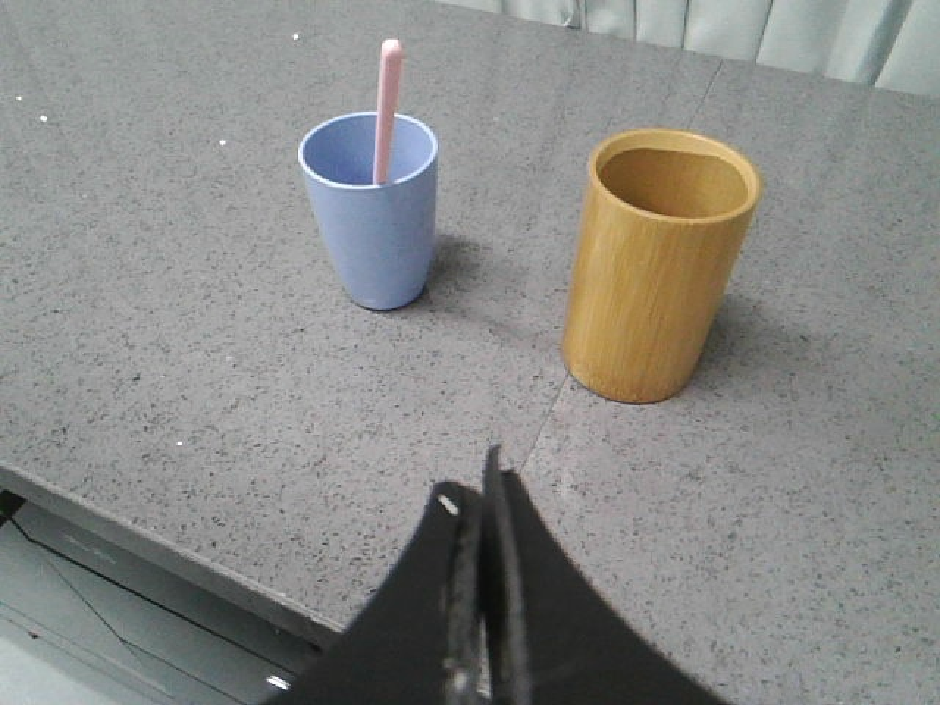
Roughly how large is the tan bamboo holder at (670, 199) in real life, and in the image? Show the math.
Physical span ≈ 14.9 cm
Edges: (641, 402), (682, 130)
Span in the image = √((682 - 641)² + (402 - 130)²) = 275 px
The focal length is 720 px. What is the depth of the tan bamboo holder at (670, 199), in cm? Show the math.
Distance from the camera = focal length × physical span / span in the image = 720 × 14.9 / 275 = 39.0 cm
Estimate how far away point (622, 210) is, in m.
0.332
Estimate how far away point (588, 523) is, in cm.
36.5
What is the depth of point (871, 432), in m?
0.404
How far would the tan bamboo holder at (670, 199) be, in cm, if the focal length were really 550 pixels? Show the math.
Distance from the camera = focal length × physical span / span in the image = 550 × 14.9 / 275 = 29.8 cm
